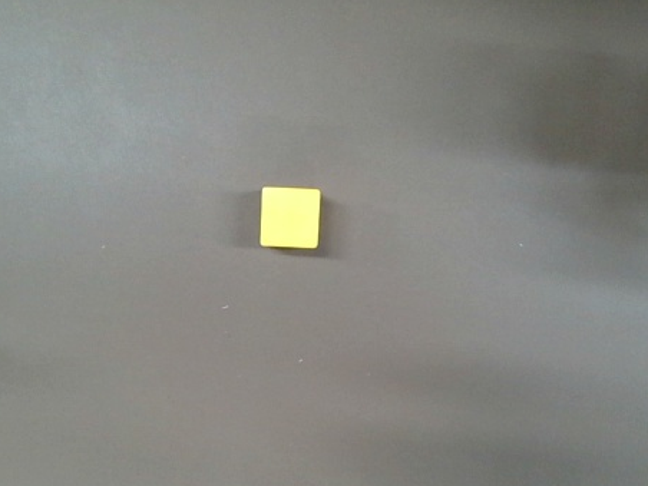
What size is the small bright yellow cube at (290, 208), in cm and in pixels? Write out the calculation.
Actual size ≈ 4.9 cm
Edges: (289, 246), (291, 187)
Size in the image = √((291 − 289)² + (246 − 187)²) = 59 px
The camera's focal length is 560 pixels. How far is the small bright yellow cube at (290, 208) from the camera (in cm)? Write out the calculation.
Depth = focal length × actual size ÷ size in the image = 560 × 4.9 ÷ 59 = 46.5 cm
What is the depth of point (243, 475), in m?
0.56
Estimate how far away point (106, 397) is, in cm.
55.2
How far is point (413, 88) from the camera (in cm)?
49.1
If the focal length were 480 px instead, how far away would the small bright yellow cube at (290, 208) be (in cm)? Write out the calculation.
Depth = focal length × actual size ÷ size in the image = 480 × 4.9 ÷ 59 = 39.9 cm
